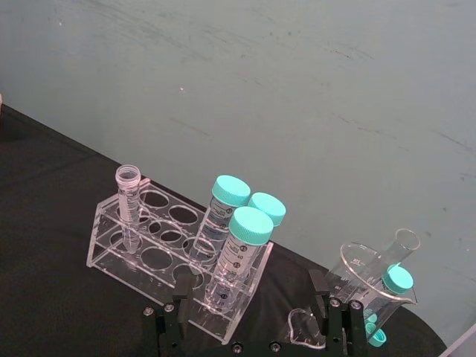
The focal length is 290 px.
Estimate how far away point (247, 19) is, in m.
0.666
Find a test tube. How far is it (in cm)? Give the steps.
Pixel: (128, 174)
Edges: (119, 209), (138, 209)
Apparent span = 138 - 119 = 19 px
Actual span ~ 1.6 cm
Distance = focal length * actual span / apparent span = 290 * 1.6 / 19 = 24.4 cm
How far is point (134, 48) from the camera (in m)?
0.767
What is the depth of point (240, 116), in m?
0.750
